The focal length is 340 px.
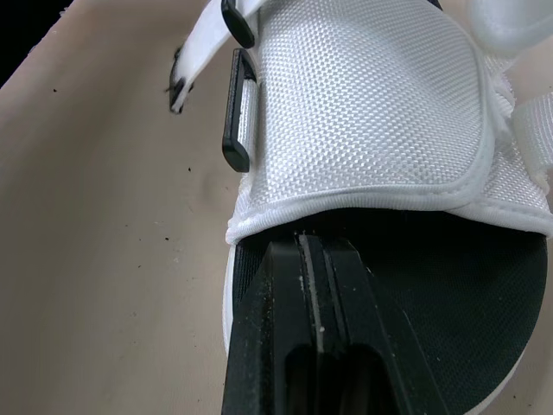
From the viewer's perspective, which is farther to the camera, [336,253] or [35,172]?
[35,172]

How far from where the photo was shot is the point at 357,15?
9.7cm

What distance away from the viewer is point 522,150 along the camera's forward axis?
105 mm

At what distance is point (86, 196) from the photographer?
14.3cm

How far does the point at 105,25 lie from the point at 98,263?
6.64 inches

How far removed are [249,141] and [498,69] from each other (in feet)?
0.31

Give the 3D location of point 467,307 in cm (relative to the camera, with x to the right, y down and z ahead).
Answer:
(5.5, 2.8, 9.6)

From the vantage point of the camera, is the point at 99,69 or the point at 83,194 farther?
the point at 99,69

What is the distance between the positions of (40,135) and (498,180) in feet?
0.63

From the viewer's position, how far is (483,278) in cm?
10.1

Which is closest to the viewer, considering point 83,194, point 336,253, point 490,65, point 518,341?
point 336,253

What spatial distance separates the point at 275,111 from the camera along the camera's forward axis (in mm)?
97

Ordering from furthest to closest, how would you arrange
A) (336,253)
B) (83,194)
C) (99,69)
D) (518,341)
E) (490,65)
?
1. (99,69)
2. (83,194)
3. (490,65)
4. (518,341)
5. (336,253)

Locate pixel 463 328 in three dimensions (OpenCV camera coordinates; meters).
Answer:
(0.052, 0.033, 0.093)

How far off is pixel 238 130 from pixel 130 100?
114 mm

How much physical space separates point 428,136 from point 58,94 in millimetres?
184

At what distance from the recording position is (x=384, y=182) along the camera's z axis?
0.08 m

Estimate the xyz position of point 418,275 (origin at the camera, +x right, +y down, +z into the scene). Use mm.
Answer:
(42, 19, 99)

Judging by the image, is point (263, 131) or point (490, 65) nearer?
point (263, 131)

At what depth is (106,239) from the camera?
13.3 cm

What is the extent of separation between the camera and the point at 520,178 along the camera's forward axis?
10.4 centimetres

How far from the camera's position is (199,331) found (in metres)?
0.12

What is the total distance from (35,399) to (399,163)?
0.415 feet
